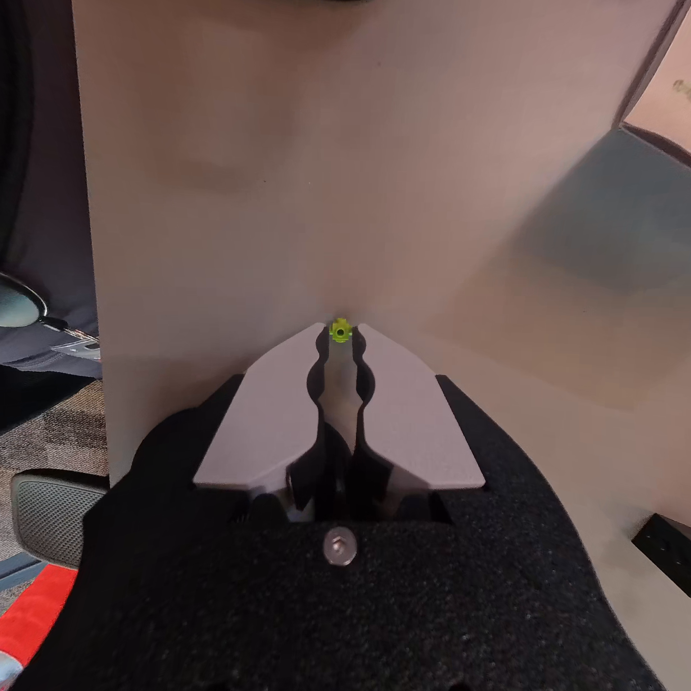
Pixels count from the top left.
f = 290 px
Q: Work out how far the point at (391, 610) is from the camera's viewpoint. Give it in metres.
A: 0.043 m
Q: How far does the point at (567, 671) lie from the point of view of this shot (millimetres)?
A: 38 mm
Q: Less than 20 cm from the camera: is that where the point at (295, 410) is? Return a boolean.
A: true
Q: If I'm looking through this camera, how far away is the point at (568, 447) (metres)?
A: 0.165 m
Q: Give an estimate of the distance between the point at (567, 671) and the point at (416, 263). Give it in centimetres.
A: 13.3 cm
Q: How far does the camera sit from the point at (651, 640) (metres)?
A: 0.200 m
